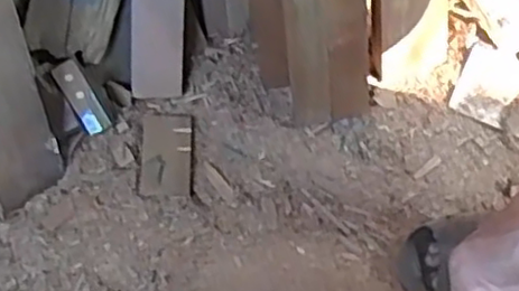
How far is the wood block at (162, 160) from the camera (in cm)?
116.8
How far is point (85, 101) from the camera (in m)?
1.154
